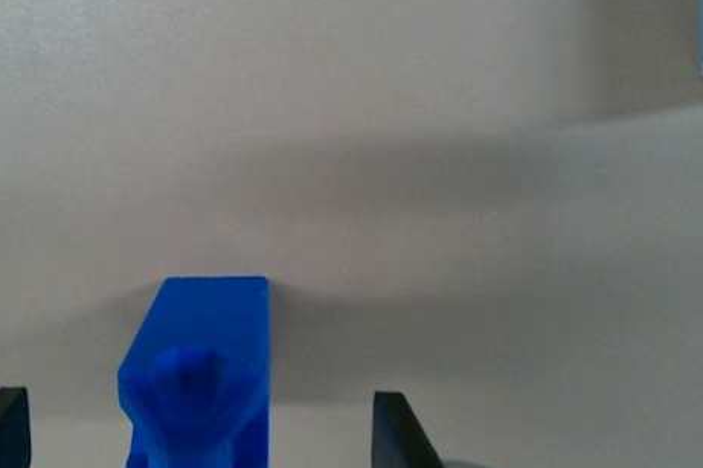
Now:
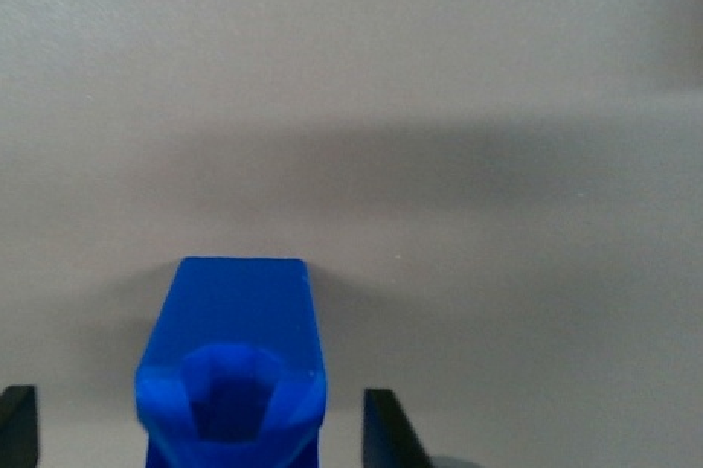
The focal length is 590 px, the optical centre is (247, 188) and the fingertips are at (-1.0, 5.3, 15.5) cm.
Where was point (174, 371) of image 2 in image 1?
[148, 369]
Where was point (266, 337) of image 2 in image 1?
[223, 340]
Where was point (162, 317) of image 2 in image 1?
[143, 327]
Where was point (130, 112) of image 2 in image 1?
[117, 152]
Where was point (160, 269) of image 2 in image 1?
[147, 288]
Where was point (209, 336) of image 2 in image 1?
[178, 340]
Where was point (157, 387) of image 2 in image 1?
[134, 383]
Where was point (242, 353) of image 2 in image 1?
[203, 353]
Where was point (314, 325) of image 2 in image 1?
[266, 329]
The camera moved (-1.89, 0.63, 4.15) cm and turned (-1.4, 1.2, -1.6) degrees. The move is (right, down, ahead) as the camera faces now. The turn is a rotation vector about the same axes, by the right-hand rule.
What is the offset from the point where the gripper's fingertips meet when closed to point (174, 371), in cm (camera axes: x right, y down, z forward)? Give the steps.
Same point in image 1: (148, 369)
Lens distortion: small
Corrected for the turn = (148, 369) rotated by (1.4, -1.2, 1.6) degrees = (131, 351)
Shift in x = 131 − 174 = -43 px
Pixels from centre = 131 − 247 = -116 px
Depth = (focal length × move right − pixels from centre × move ahead) / shift = (590 × (-1.89) − (-116) × 4.15) / (-43) = (-1115.1 − (-481.4)) / (-43) = -633.7 / (-43) = 14.7 cm
Right of the camera = (x − centre x) × depth / focal length = (174 − 247) × 14.7 / 590 = -1.8 cm
Down from the camera = (y − centre y) × depth / focal length = (371 − 188) × 14.7 / 590 = 4.6 cm
From the fingertips = (right, down, depth) − fingertips = (-1.8, 4.6, 14.7) − (-1.0, 5.3, 15.5) = (-0.8, -0.7, -0.8) cm
Between the fingers? yes
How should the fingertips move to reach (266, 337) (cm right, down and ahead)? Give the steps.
Same point in image 1: (223, 340)
Lens distortion: small
Corrected for the turn = (223, 340) rotated by (1.4, -1.2, 1.6) degrees = (207, 324)
Shift in x = 207 − 266 = -59 px
Pixels from centre = 207 − 247 = -40 px
Depth = (focal length × move right − pixels from centre × move ahead) / shift = (590 × (-1.89) − (-40) × 4.15) / (-59) = (-1115.1 − (-166)) / (-59) = -949.1 / (-59) = 16.1 cm
Right of the camera = (x − centre x) × depth / focal length = (266 − 247) × 16.1 / 590 = 0.5 cm
Down from the camera = (y − centre y) × depth / focal length = (337 − 188) × 16.1 / 590 = 4.1 cm
From the fingertips = (right, down, depth) − fingertips = (0.5, 4.1, 16.1) − (-1.0, 5.3, 15.5) = (1.5, -1.2, 0.6) cm
Between the fingers? maybe
